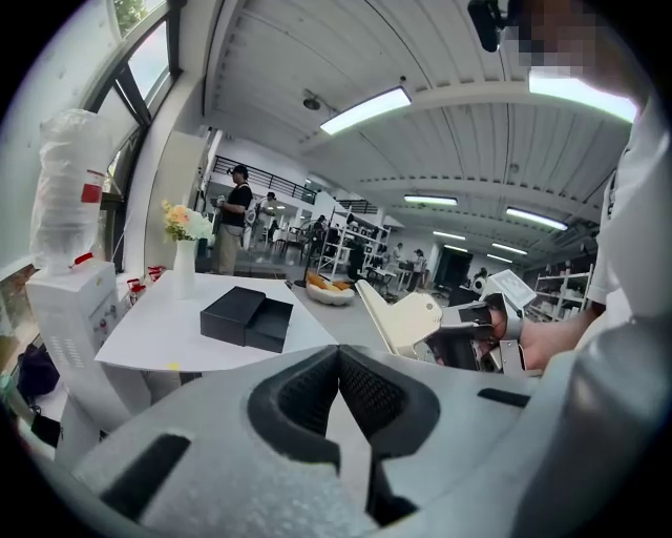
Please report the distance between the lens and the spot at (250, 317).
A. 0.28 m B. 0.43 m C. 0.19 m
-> B
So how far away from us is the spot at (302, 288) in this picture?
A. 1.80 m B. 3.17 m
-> B
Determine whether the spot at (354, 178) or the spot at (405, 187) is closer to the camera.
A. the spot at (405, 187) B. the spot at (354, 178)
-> A
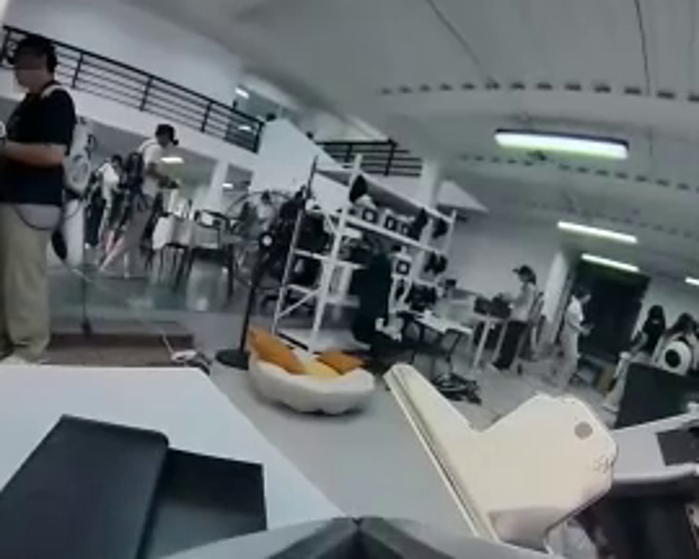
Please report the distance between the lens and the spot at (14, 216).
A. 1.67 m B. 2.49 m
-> A
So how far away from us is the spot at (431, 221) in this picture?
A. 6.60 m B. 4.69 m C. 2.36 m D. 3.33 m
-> B
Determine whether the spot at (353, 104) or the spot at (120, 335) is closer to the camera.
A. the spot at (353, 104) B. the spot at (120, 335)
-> B
